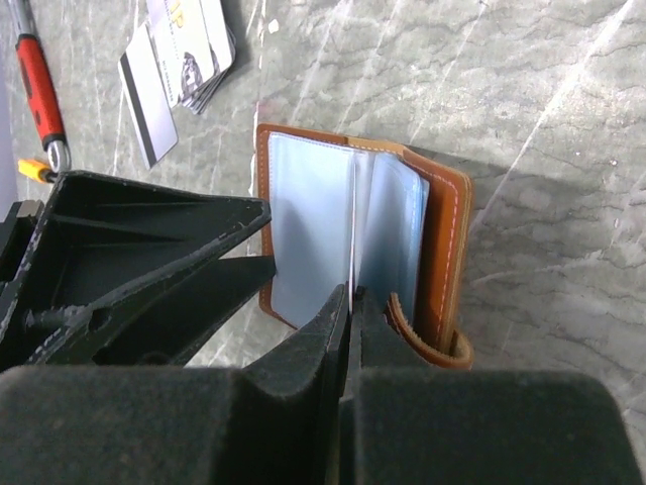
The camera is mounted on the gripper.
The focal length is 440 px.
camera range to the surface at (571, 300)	0.13m
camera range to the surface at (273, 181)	0.22m
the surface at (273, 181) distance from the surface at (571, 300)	0.14m
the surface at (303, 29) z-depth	0.20m
